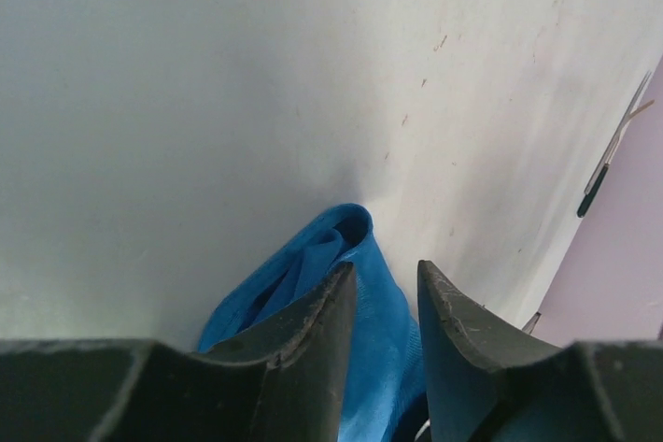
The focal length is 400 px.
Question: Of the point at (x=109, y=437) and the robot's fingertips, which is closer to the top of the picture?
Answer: the robot's fingertips

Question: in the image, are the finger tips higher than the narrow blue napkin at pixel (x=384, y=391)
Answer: yes

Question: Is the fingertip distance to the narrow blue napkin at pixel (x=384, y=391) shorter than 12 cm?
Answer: yes

